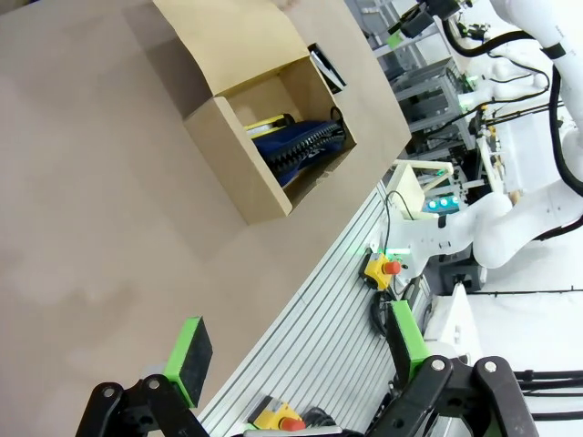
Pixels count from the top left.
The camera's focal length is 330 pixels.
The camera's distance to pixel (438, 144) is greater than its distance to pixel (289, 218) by 76.7 inches.
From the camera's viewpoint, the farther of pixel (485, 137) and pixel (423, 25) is pixel (485, 137).
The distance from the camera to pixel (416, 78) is 97.9 inches.
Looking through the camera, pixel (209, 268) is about 17.1 inches away.
